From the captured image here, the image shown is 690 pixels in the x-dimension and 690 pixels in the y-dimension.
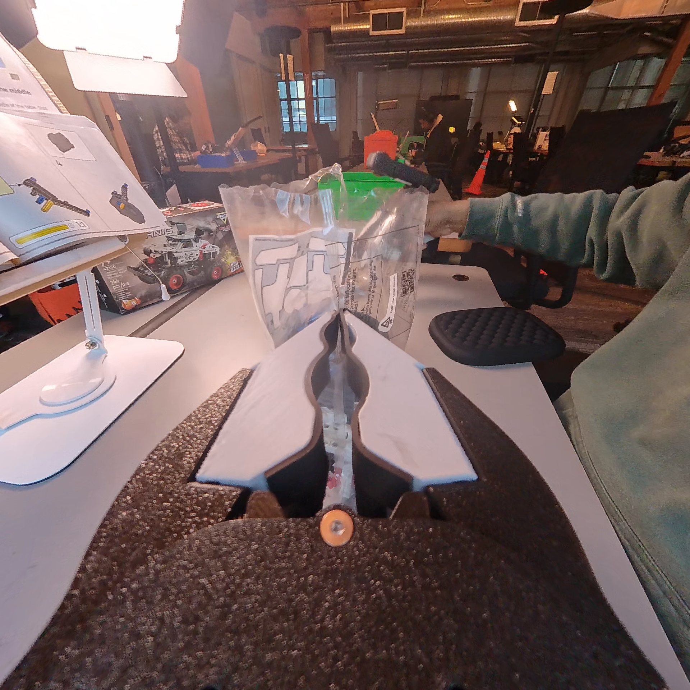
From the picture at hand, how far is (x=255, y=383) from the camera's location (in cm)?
9.1

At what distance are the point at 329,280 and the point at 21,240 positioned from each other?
29.9cm

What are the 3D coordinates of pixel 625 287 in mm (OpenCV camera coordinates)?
(2147, -439, 2219)

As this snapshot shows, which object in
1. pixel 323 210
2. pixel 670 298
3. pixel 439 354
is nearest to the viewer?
pixel 323 210

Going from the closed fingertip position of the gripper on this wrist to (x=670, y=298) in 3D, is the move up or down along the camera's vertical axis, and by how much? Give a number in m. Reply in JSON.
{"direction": "up", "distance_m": 0.028}

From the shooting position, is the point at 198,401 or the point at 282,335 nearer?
the point at 282,335

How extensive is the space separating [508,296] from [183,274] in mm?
1120

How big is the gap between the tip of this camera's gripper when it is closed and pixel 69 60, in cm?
71.8

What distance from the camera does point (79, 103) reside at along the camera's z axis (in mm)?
1442

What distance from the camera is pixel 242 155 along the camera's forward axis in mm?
3292

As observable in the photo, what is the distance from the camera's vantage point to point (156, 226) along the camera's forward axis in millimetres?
384

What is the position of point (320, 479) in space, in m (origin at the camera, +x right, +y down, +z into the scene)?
(-0.021, 0.116, 0.250)

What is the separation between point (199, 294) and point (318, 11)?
282.29 inches

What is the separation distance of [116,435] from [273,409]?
32.8 centimetres

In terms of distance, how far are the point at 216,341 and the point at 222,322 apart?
5.6cm

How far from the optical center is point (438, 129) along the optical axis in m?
3.58

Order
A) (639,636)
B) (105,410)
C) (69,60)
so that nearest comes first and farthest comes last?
(639,636) < (105,410) < (69,60)

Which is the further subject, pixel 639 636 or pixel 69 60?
pixel 69 60

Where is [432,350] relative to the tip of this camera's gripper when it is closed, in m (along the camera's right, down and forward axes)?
(0.129, 0.023, 0.273)

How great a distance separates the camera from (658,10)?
4.33 m

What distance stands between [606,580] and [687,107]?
28.059ft

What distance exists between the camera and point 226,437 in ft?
0.24

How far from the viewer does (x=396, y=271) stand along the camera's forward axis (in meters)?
0.15

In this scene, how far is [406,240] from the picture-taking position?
14.7cm

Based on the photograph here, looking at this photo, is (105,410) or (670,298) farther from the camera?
(105,410)

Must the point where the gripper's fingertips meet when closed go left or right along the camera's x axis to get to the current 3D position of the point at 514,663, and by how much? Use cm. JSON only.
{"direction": "right", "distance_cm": 2.3}

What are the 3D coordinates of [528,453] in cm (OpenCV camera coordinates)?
(18.2, 10.8, 28.7)
